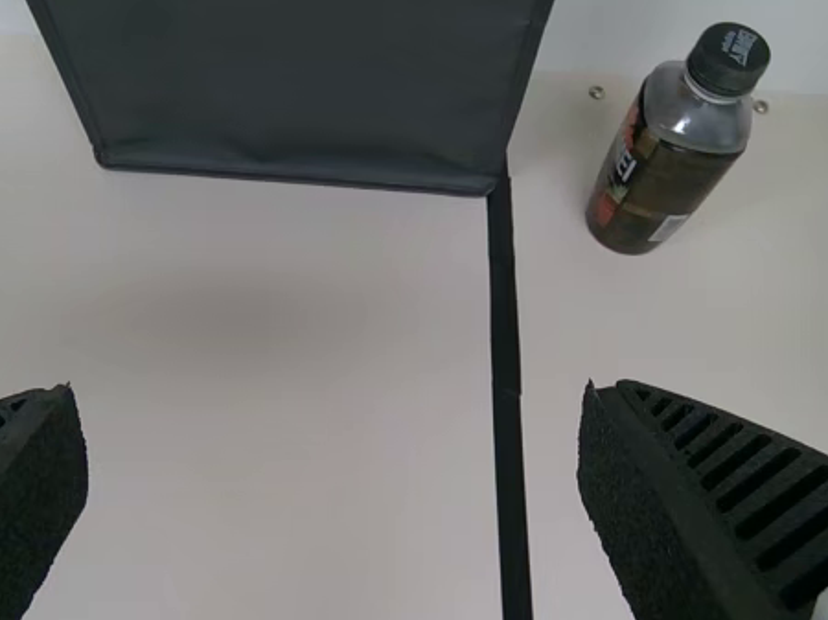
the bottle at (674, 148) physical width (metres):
0.072
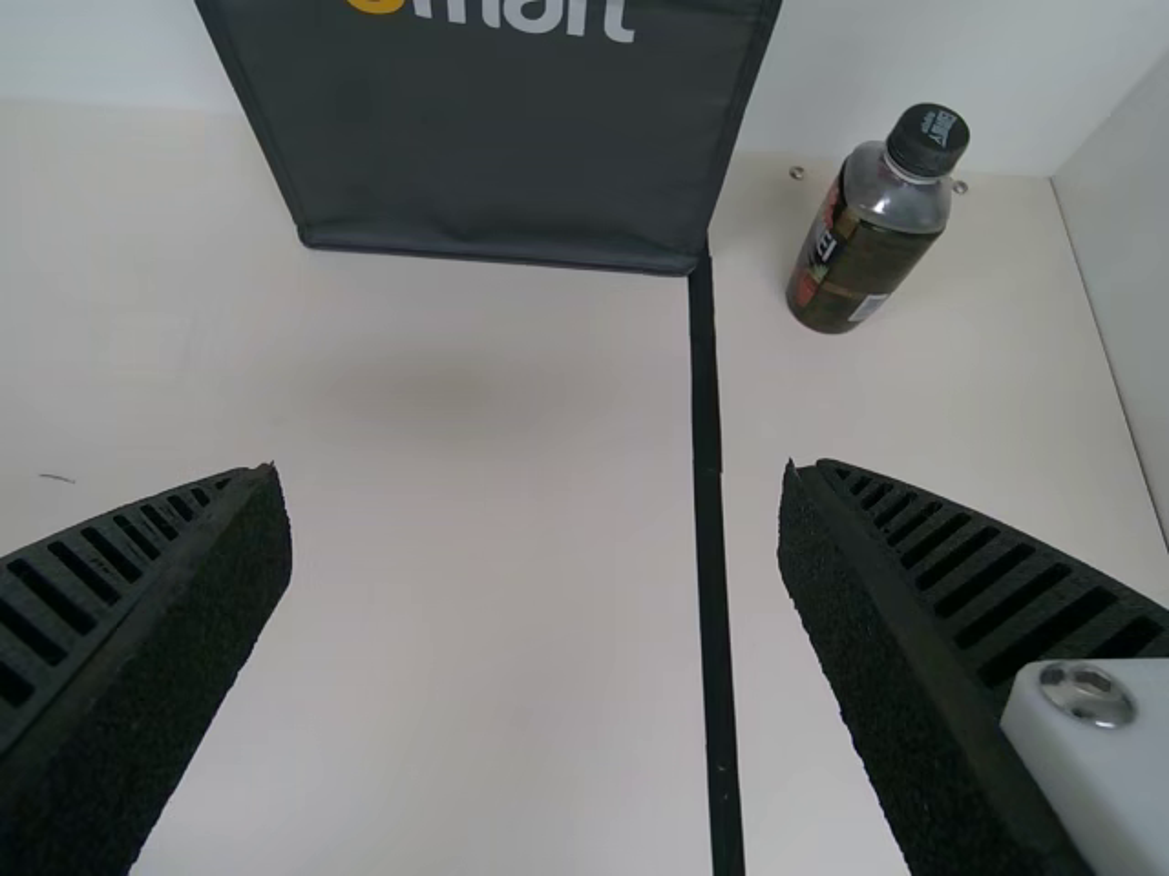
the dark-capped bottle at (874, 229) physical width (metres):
0.070
